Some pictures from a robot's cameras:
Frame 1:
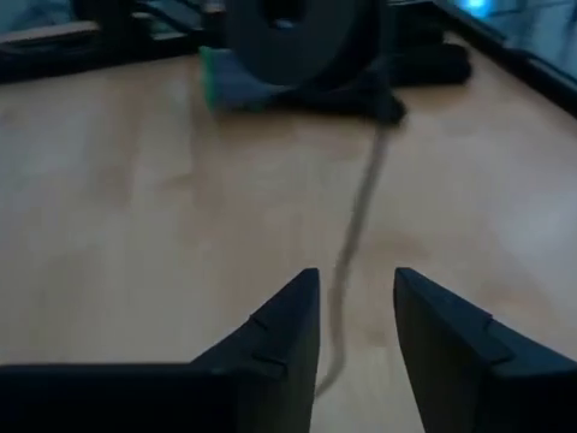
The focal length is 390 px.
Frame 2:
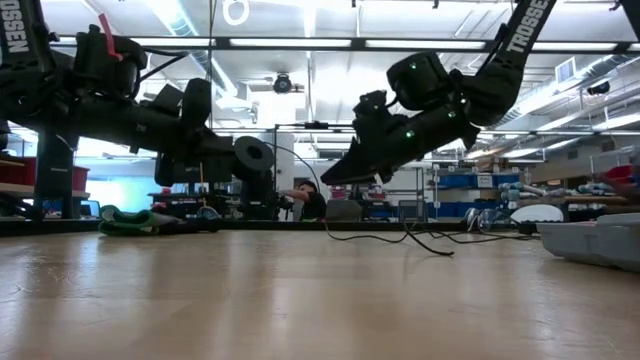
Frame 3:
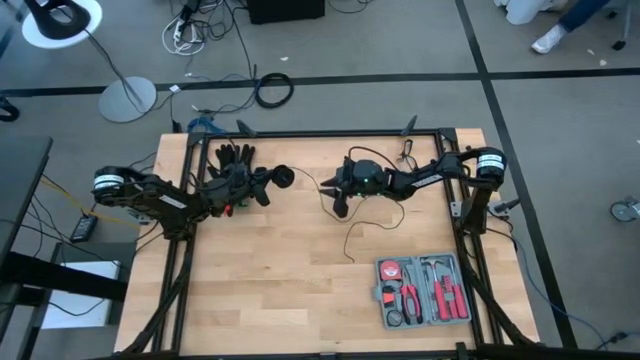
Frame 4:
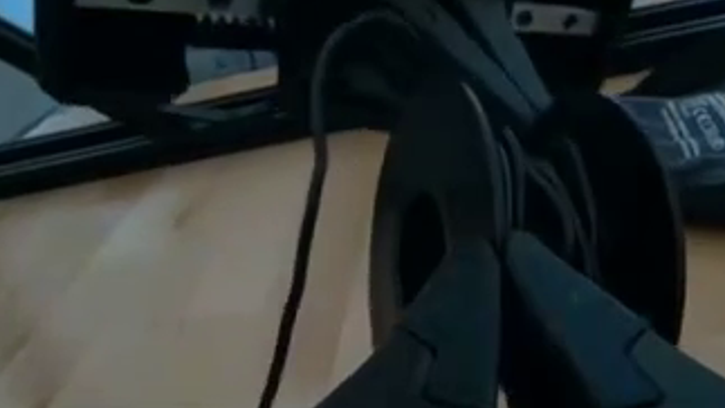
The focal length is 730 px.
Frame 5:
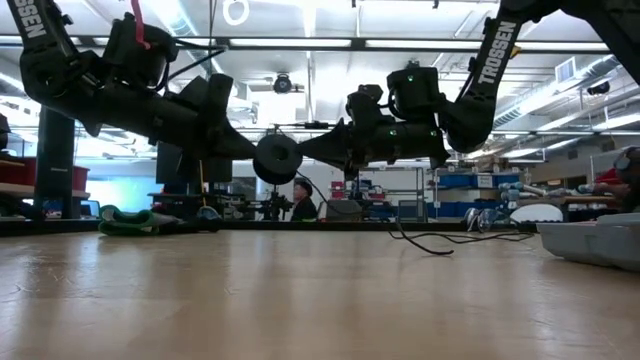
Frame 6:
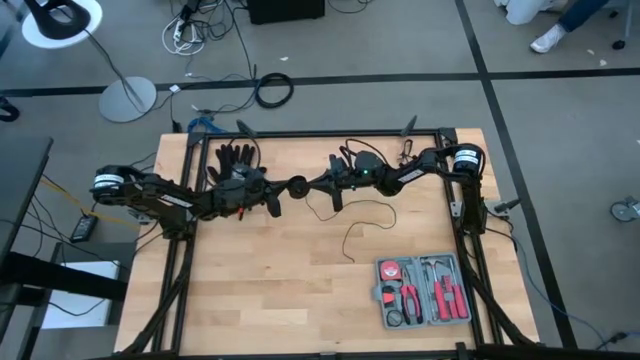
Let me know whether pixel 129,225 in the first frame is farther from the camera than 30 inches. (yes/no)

no

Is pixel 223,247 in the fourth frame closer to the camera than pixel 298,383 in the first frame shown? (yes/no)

no

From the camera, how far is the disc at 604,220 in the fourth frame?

6 inches

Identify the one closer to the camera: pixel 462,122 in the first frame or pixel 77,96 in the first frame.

pixel 462,122 in the first frame

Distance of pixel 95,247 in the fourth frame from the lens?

18 inches

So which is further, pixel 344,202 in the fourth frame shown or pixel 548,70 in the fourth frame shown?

pixel 344,202 in the fourth frame shown

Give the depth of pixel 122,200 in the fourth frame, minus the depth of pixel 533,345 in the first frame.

18 inches

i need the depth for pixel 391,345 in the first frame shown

7 inches

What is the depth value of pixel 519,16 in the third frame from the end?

9 inches

